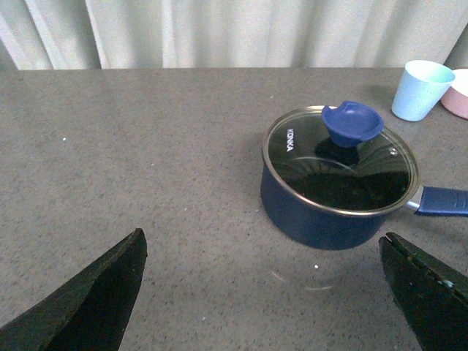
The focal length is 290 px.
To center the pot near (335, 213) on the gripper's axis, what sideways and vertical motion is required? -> Right 8.5 centimeters, down 9.1 centimeters.
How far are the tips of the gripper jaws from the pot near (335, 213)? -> About 18.6 centimeters.
